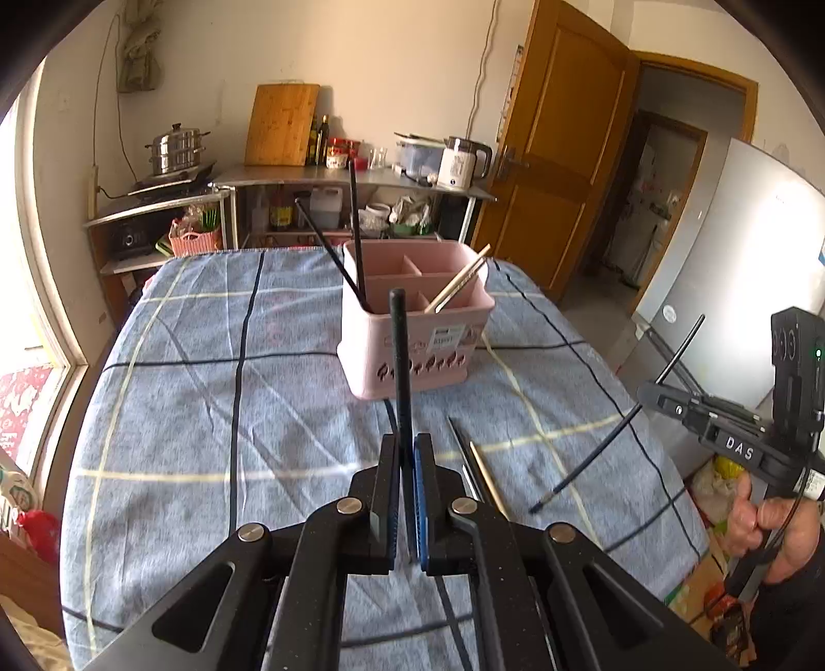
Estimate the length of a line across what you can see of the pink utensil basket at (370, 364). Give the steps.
Physical span: about 17.1 cm
Edges: (416, 240), (416, 390)
Span in the image = 390 - 240 = 150 px
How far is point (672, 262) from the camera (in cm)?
191.7
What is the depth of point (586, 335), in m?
2.014
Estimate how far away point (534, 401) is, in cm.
37.9
